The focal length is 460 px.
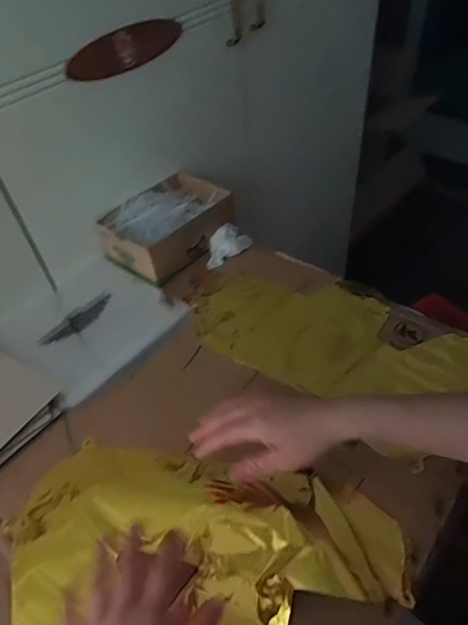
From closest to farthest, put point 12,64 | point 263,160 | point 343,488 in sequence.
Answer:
point 343,488, point 12,64, point 263,160

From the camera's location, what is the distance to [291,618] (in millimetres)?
387

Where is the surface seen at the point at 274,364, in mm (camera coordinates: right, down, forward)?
(58, 74, 654)

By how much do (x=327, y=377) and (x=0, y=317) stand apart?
0.466 meters

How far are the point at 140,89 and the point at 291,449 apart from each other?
0.672 meters

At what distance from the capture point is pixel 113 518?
0.459 meters

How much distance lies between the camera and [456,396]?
0.419 metres

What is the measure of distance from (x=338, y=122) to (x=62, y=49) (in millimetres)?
787

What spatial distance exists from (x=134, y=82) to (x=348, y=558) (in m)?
0.768

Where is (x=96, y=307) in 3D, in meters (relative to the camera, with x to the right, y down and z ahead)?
(-0.199, -0.007, 0.662)

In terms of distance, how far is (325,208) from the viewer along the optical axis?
4.391 feet

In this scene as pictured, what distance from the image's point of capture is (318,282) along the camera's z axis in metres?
0.689

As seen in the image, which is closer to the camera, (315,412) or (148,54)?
(315,412)

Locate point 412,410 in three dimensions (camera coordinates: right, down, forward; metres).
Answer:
(0.159, 0.088, 0.407)

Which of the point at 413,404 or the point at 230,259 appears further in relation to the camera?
the point at 230,259

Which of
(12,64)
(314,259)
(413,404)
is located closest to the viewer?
(413,404)

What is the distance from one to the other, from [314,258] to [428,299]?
0.472m

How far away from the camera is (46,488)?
19.13 inches

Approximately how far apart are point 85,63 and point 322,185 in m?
0.824

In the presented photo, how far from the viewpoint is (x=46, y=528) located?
0.453 m

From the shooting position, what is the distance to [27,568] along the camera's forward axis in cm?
43.4

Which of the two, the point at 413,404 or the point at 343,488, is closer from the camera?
the point at 413,404

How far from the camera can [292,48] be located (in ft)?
3.365
